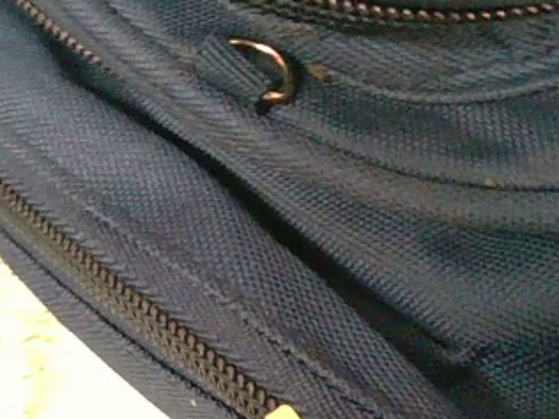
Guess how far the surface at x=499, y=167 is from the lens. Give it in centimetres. Roughly 8.3 centimetres
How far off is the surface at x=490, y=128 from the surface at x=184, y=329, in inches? Roughly 1.8 inches
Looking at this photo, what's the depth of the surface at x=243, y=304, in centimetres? Roughly 8.8 centimetres
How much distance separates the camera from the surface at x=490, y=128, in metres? Roughly 0.083 metres
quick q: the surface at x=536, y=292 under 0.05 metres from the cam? No
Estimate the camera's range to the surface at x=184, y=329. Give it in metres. Roughly 0.089 metres
